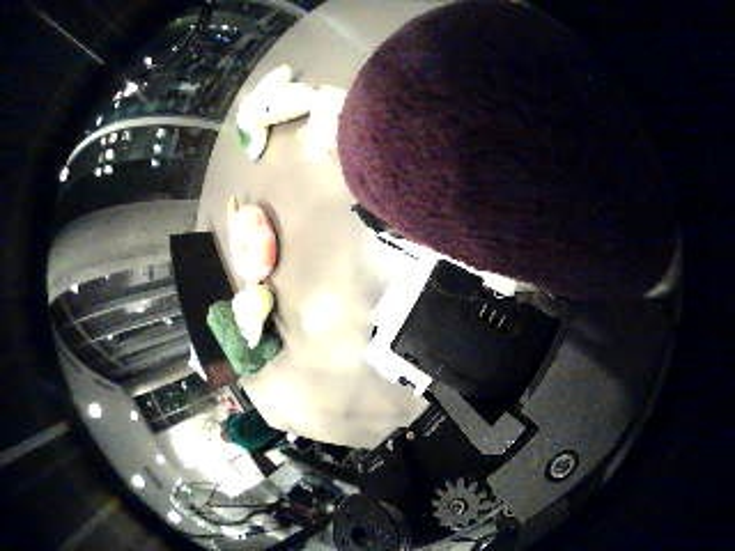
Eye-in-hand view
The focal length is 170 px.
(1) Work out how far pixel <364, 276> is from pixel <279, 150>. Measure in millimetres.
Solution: 225 millimetres
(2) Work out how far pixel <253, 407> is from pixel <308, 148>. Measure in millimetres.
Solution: 1952 millimetres
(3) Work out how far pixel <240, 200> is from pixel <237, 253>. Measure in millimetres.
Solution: 130 millimetres
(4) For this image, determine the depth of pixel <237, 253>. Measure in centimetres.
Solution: 24.2 centimetres
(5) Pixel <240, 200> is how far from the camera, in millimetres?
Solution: 286 millimetres
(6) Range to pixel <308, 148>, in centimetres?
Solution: 17.4 centimetres
